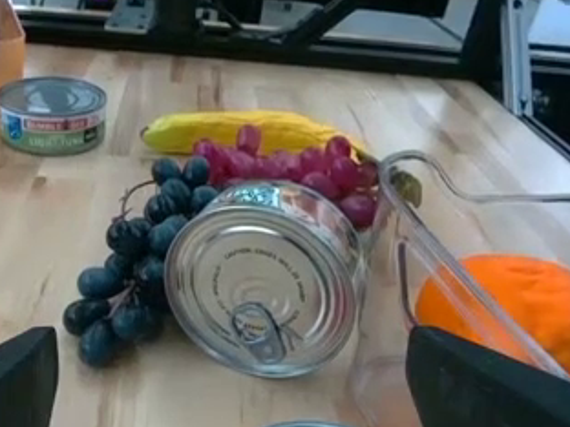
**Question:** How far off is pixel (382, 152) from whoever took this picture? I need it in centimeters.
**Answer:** It's roughly 54.1 centimeters from the lens.

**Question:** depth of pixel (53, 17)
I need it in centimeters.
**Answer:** That's 69.5 centimeters.

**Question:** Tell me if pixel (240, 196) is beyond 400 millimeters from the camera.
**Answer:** No

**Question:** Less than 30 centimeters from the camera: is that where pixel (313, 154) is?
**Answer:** No

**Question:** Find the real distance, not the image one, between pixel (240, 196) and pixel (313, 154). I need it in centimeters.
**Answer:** Best guess: 13.9 centimeters.

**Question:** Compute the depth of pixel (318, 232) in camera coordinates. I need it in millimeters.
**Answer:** The camera is 240 millimeters from pixel (318, 232).

